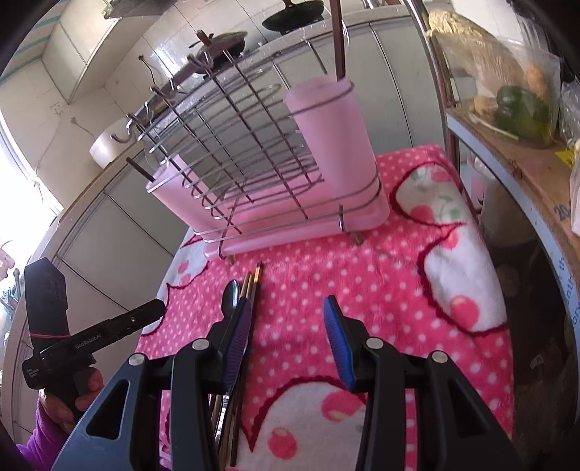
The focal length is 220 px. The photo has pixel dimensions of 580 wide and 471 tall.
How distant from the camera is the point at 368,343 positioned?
0.249 feet

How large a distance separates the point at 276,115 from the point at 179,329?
0.830m

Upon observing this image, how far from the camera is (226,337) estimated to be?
0.281 ft

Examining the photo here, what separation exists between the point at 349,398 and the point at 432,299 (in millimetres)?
109

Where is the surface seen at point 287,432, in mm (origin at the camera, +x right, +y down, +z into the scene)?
(-1, 162, 145)

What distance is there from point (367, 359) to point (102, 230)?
1005mm

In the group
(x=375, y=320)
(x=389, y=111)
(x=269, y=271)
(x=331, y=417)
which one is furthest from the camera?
(x=389, y=111)

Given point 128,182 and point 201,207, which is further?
point 128,182

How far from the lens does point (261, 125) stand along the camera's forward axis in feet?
2.706

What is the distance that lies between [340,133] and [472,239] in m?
0.161

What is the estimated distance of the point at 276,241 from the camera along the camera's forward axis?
0.266 meters

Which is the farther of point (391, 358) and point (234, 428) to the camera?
point (234, 428)

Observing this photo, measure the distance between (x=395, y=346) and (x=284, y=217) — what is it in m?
0.186

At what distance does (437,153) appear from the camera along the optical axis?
0.260 meters

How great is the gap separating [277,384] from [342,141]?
22.5cm

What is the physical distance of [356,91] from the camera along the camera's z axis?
0.664 metres

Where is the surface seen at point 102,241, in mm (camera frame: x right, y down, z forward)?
(-753, -19, 673)

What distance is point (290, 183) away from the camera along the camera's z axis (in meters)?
0.305

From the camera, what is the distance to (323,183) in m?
0.272

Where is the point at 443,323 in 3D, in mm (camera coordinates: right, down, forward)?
(126, 63, 143)

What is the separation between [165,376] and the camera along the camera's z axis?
63 mm

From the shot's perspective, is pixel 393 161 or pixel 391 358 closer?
pixel 391 358

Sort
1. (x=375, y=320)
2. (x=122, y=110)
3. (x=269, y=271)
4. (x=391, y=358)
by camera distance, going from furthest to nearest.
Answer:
(x=122, y=110)
(x=269, y=271)
(x=375, y=320)
(x=391, y=358)
